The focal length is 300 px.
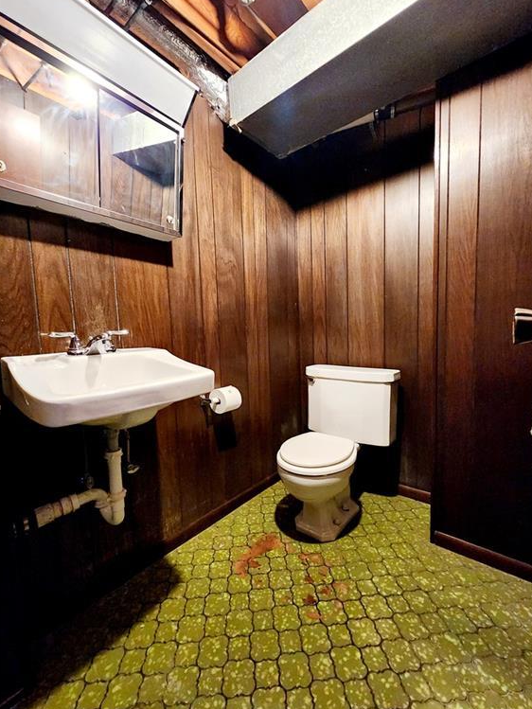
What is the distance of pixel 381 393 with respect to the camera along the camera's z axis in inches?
59.9

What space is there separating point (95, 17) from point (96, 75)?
135 mm

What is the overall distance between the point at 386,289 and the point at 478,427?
33.0 inches

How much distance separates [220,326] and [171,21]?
4.04 ft

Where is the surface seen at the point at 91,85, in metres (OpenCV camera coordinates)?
(-0.57, -0.88, 0.98)

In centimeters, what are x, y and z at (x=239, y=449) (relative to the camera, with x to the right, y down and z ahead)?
(-15, 54, 168)

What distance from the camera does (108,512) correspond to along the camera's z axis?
1.06m

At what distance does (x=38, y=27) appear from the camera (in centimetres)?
84

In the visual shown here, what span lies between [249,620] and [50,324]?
48.2 inches

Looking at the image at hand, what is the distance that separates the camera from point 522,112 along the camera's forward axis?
1040 mm

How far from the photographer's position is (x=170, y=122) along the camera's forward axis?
3.91 feet

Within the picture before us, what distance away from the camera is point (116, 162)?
1098 millimetres

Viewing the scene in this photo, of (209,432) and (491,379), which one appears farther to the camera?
(209,432)

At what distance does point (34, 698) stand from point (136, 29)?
2.21 m

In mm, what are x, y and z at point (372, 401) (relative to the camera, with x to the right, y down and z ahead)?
(552, 246, 1536)

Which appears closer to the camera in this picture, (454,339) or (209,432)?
(454,339)

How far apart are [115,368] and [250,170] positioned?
1.32 m

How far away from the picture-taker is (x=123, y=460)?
1.19 meters

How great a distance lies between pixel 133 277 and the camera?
121cm

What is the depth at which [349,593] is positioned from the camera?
1107mm

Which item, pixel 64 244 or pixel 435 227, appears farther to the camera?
pixel 435 227
